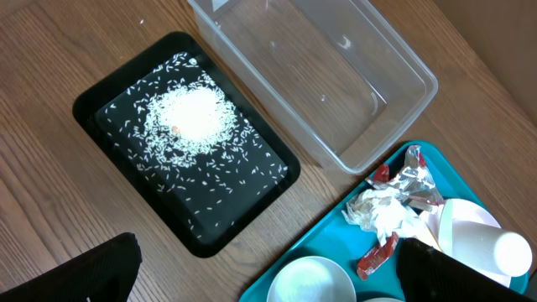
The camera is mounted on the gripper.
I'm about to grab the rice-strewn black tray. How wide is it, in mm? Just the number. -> 274
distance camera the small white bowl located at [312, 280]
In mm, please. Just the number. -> 394
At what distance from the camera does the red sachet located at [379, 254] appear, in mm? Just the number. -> 402
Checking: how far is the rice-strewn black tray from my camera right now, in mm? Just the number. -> 392
